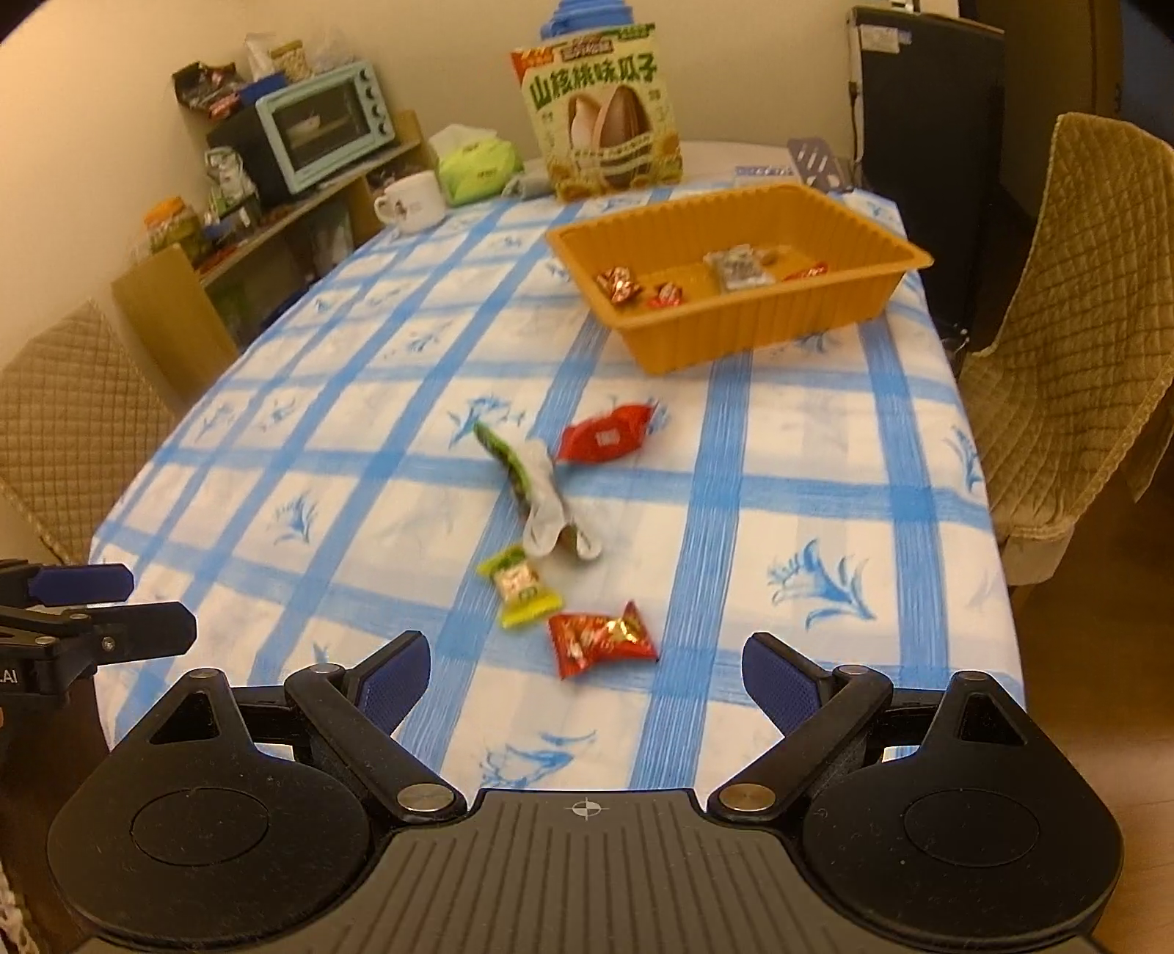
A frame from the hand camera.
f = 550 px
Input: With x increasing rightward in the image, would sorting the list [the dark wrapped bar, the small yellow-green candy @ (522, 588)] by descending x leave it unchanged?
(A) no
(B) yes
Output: B
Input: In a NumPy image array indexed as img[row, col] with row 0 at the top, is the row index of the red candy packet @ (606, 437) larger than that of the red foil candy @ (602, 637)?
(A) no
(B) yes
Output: A
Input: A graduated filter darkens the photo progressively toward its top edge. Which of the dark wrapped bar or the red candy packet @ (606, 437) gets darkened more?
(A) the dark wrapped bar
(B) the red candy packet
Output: A
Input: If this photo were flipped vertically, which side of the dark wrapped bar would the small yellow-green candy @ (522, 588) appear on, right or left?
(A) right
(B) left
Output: B
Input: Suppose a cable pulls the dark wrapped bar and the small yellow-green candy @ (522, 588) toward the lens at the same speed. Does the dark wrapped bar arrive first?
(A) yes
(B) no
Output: B
